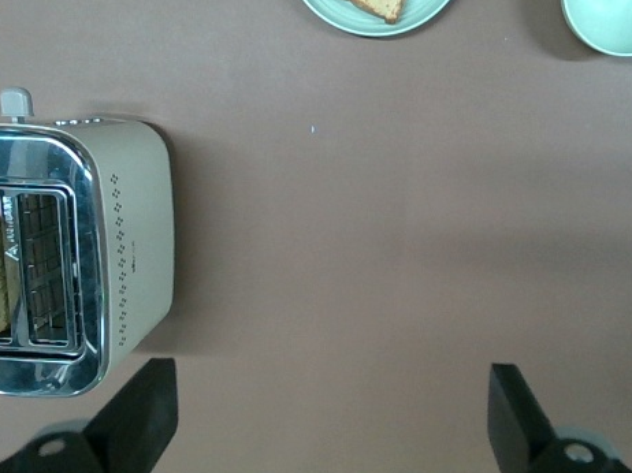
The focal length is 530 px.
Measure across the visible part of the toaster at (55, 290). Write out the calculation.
Actual span ≈ 25.3 cm
Opposite edges: (44, 123), (62, 395)
Span in pixels = √((62 - 44)² + (395 - 123)²) = 273 px
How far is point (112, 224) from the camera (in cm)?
47.5
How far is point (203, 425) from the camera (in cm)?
67.7
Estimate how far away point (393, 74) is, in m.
0.593
